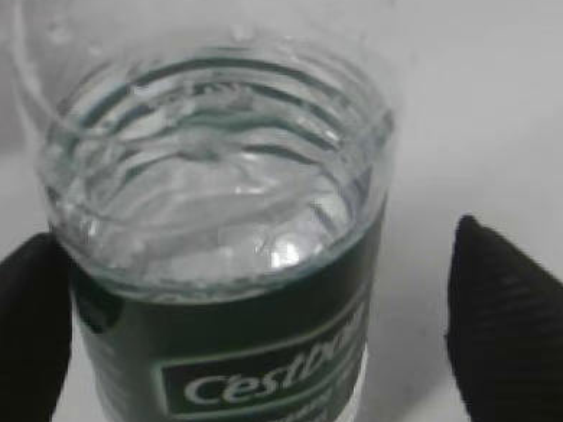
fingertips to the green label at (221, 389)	2 cm
